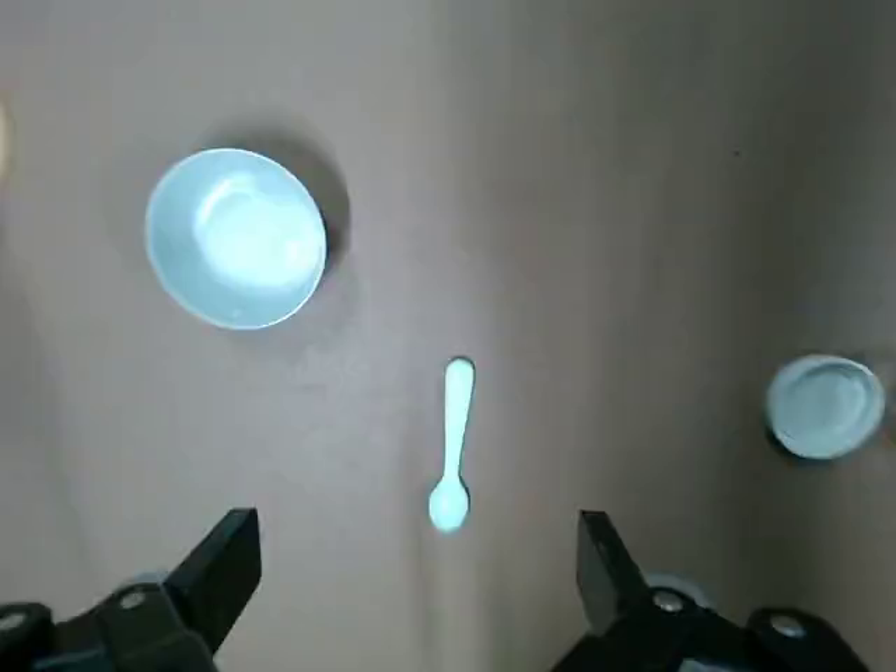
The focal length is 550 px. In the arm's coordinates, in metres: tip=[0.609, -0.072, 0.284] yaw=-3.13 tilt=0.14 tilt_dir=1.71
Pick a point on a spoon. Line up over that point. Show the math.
Spoon: pixel (451, 445)
Going straight down, the gripper lands at: (439, 316)
Gap right in the image ≈ 0.009 m
Gap up in the image ≈ -0.110 m
Image right, in the arm's axes = (cos(yaw), sin(yaw)) = (cos(-3.13), sin(-3.13)) = (-1.000, -0.012)
Image up, in the arm's axes = (-sin(yaw), cos(yaw)) = (0.012, -1.000)
Move = gap right × image right + gap up × image up = 0.009 × (-1.000, -0.012) + (-0.110) × (0.012, -1.000) = (-0.010, 0.110) m
Goal = tip + move = (0.609, -0.072) + (-0.010, 0.110) = (0.599, 0.038) m
Distance to move = √((-0.010)² + 0.110²) = 0.110 m
Lined up before the move (within 0.02 m)? 0.110 ≥ 0.02, so no
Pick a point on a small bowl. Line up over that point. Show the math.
Small bowl: pixel (235, 238)
Going straight down, the gripper lands at: (439, 316)
Gap right in the image ≈ -0.148 m
Gap up in the image ≈ 0.062 m
Image right, in the arm's axes = (cos(yaw), sin(yaw)) = (cos(-3.13), sin(-3.13)) = (-1.000, -0.012)
Image up, in the arm's axes = (-sin(yaw), cos(yaw)) = (0.012, -1.000)
Move = gap right × image right + gap up × image up = -0.148 × (-1.000, -0.012) + 0.062 × (0.012, -1.000) = (0.149, -0.060) m
Goal = tip + move = (0.609, -0.072) + (0.149, -0.060) = (0.758, -0.132) m
Distance to move = √(0.149² + (-0.060)²) = 0.161 m
Lined up before the move (within 0.02 m)? 0.161 ≥ 0.02, so no
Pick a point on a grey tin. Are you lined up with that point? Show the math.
Grey tin: pixel (825, 406)
Going straight down, the gripper lands at: (439, 316)
Gap right in the image ≈ 0.312 m
Gap up in the image ≈ -0.078 m
Image right, in the arm's axes = (cos(yaw), sin(yaw)) = (cos(-3.13), sin(-3.13)) = (-1.000, -0.012)
Image up, in the arm's axes = (-sin(yaw), cos(yaw)) = (0.012, -1.000)
Move = gap right × image right + gap up × image up = 0.312 × (-1.000, -0.012) + (-0.078) × (0.012, -1.000) = (-0.313, 0.074) m
Goal = tip + move = (0.609, -0.072) + (-0.313, 0.074) = (0.296, 0.002) m
Distance to move = √((-0.313)² + 0.074²) = 0.322 m
Lined up (within 0.02 m)? 0.322 ≥ 0.02, so no
